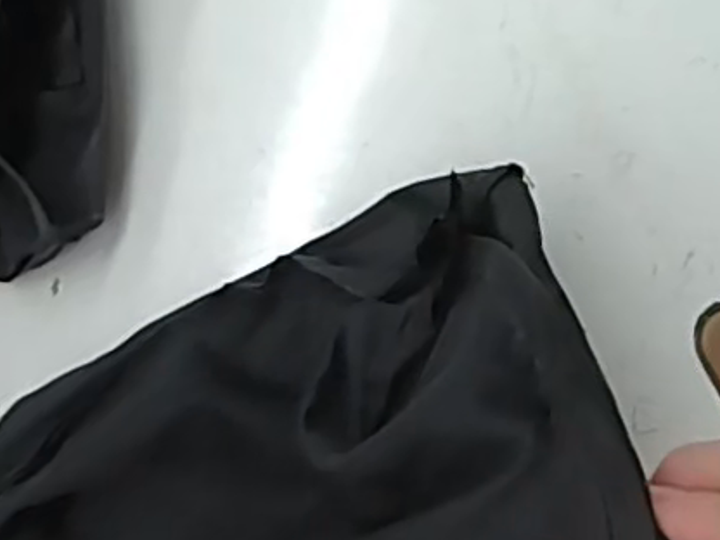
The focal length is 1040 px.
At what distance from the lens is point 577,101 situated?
1.020ft

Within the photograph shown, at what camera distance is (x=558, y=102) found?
0.31 m

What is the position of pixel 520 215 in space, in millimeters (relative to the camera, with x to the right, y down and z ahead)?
(37, -12, 238)

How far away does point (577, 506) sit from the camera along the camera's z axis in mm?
201

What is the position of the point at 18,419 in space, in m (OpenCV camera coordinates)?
(-0.104, 0.046, 0.317)

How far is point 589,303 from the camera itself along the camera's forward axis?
0.988ft

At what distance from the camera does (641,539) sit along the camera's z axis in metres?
0.20

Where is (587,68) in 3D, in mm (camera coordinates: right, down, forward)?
(68, -59, 312)

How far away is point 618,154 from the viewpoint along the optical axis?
0.31 m

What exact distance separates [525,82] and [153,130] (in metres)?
0.12

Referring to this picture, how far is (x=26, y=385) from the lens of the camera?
0.32 m

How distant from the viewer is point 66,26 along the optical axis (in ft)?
1.08

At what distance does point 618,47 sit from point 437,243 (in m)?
0.11

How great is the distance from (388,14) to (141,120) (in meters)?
0.08

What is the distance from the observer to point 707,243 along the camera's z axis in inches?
11.84
